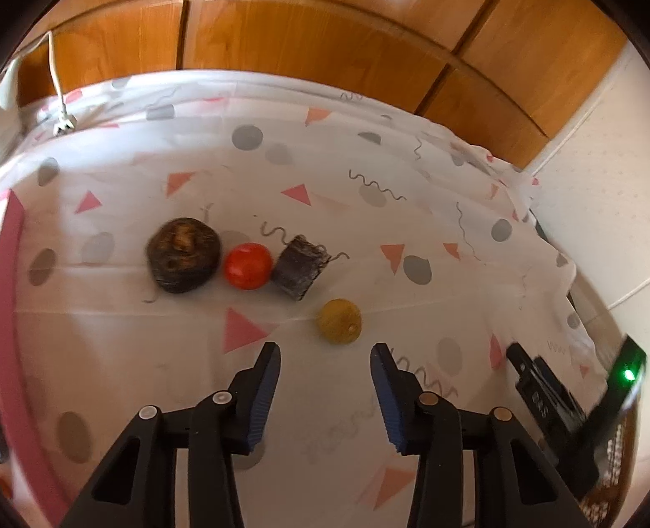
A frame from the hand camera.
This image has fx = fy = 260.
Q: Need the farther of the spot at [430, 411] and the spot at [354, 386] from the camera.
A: spot at [354, 386]
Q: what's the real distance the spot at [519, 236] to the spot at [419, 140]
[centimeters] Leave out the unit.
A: 17.7
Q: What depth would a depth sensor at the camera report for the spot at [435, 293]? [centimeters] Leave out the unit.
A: 20.4
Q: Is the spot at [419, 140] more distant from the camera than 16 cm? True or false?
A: True
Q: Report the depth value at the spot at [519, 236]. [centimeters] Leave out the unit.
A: 26.0
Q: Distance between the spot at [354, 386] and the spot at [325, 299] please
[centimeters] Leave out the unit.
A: 6.0
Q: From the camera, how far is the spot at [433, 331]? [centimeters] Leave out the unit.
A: 18.4
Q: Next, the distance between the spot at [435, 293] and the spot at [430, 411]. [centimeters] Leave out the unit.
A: 15.3
